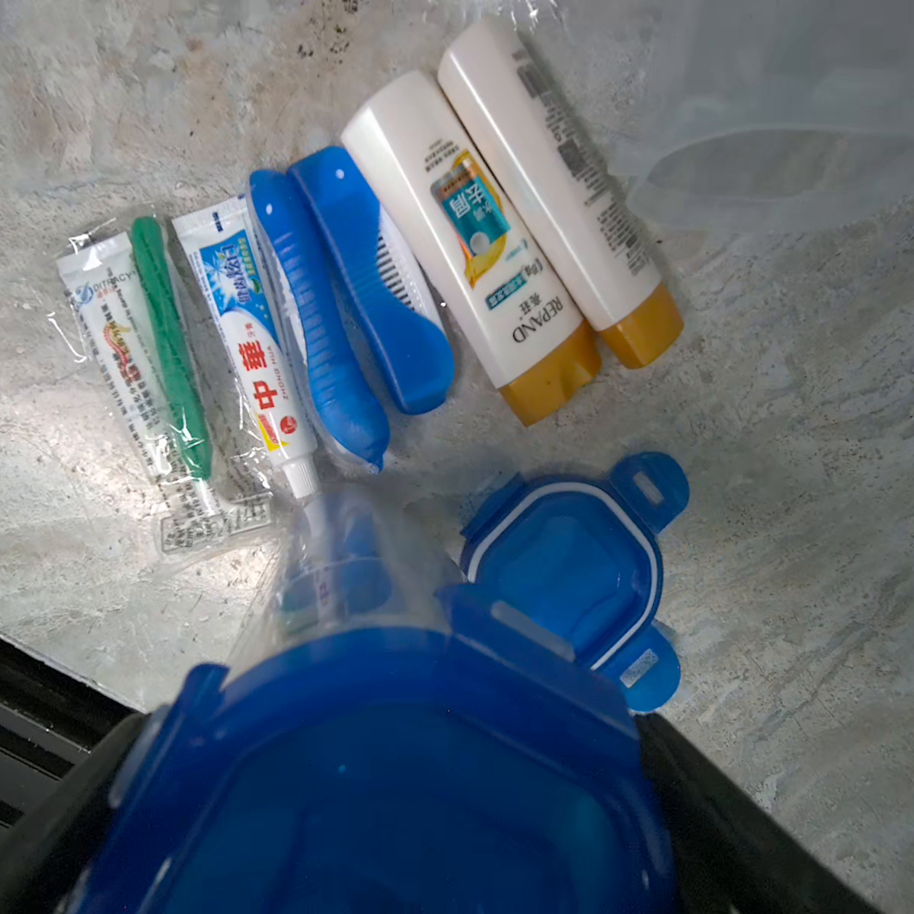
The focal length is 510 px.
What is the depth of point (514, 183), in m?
0.180
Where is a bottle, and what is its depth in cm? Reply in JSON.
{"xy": [548, 166], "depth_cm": 17.7}
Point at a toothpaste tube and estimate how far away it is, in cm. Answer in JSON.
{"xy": [212, 233], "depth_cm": 19.2}
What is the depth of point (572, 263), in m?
0.183
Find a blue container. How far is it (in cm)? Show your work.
Pixel: (563, 554)
Edge pixels: (465, 574), (662, 583)
Size in the image = √((662 − 465)² + (583 − 574)²) = 197 px
Physical size ≈ 8.9 cm
Depth = focal length × physical size / size in the image = 510 × 8.9 / 197 = 23.0 cm
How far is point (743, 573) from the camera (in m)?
0.236
